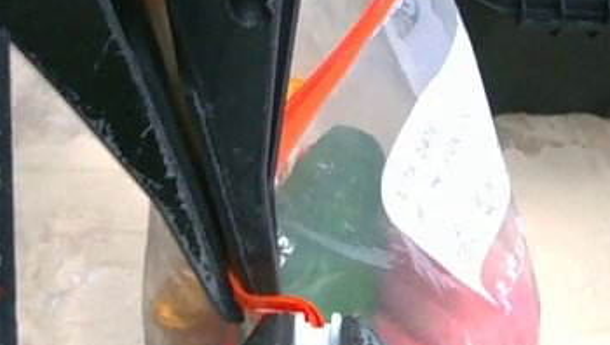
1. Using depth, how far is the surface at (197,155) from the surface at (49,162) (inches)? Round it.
14 inches.
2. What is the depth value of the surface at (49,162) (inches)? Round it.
18 inches.
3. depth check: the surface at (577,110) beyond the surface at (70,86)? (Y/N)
Y.
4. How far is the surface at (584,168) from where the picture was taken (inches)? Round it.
20 inches.
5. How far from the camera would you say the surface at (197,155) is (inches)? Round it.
5 inches.
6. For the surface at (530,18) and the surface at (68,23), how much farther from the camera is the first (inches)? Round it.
12 inches.
